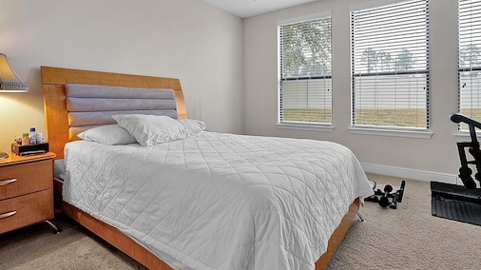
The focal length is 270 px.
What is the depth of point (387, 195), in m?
2.71
